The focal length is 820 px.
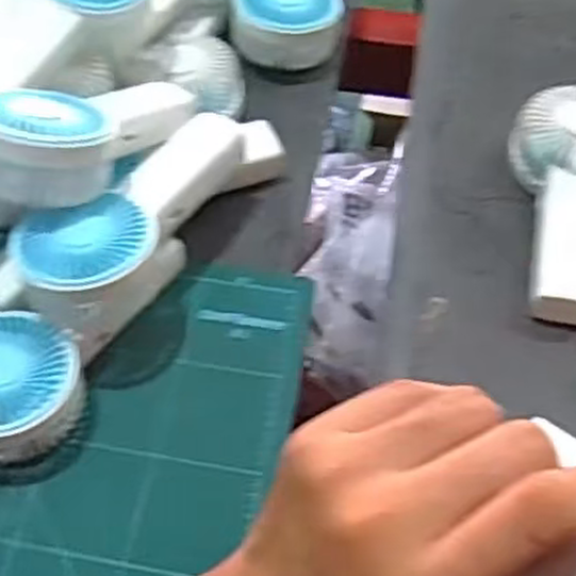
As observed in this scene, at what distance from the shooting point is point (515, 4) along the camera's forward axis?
0.566 m

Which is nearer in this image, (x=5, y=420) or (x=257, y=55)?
(x=5, y=420)

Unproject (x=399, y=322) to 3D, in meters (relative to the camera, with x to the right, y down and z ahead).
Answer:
(0.057, 0.017, 0.417)

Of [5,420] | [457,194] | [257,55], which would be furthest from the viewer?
[257,55]

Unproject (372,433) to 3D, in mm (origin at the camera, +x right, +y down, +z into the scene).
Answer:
(26, 45, 253)

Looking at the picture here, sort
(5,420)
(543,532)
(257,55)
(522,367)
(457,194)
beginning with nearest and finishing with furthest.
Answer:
1. (543,532)
2. (5,420)
3. (522,367)
4. (457,194)
5. (257,55)

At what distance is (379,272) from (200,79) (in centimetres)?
15.6

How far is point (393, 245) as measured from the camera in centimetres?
44.3

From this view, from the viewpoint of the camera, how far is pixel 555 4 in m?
0.565

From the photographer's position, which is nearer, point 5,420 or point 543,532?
point 543,532

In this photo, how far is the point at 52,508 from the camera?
36.4 centimetres

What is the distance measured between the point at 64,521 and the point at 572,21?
0.451 metres

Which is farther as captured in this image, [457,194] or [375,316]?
[457,194]

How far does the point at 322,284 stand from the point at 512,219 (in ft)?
0.370

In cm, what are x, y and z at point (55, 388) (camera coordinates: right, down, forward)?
(-10.3, 4.4, 35.9)

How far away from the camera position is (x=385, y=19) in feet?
2.098

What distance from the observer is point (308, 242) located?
446mm

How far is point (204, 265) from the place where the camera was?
0.435 m

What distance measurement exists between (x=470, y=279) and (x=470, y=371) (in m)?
0.052

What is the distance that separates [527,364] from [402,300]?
6.9cm

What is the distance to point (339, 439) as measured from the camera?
25.6 centimetres

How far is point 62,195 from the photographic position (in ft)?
1.228

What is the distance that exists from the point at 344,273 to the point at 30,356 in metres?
0.166
